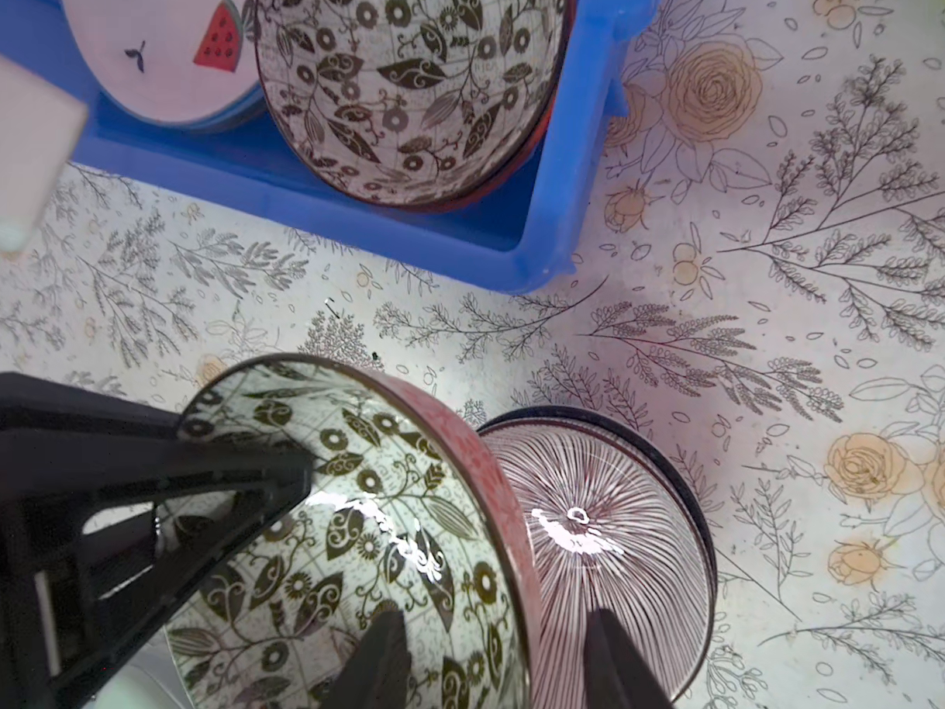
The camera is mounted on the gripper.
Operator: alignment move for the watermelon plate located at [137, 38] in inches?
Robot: 7.6 left and 3.9 up
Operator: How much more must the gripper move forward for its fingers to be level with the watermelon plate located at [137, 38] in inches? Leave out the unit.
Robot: 10.5
